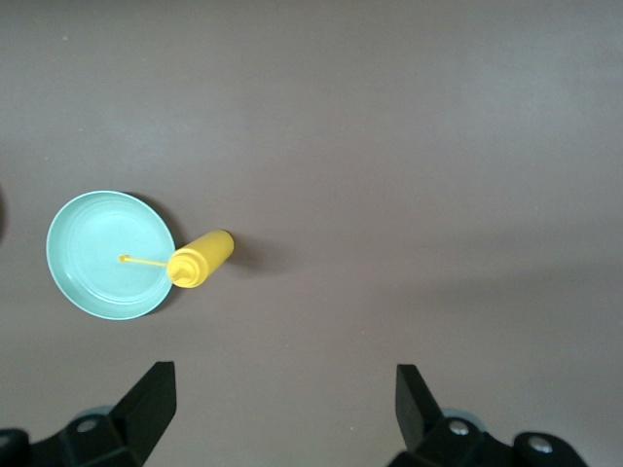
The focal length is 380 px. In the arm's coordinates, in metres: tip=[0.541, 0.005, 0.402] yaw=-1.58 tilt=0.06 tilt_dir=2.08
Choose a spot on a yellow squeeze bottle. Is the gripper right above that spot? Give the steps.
Yellow squeeze bottle: pixel (196, 260)
Where the gripper would land: (319, 236)
Offset right in the picture ≈ -0.133 m
Offset up in the picture ≈ -0.005 m
Picture right, in the arm's axes = (cos(yaw), sin(yaw)) = (cos(-1.58), sin(-1.58)) = (-0.009, -1.000)
Picture up, in the arm's axes = (-sin(yaw), cos(yaw)) = (1.000, -0.009)
Move = offset right · picture right + offset up · picture up = -0.133 · (-0.009, -1.000) + (-0.005) · (1.000, -0.009) = (-0.004, 0.133) m
Goal = tip + move = (0.541, 0.005) + (-0.004, 0.133) = (0.537, 0.138) m
Length of the move = √((-0.004)² + 0.133²) = 0.133 m
Lined up (within 0.02 m)? 0.133 ≥ 0.02, so no
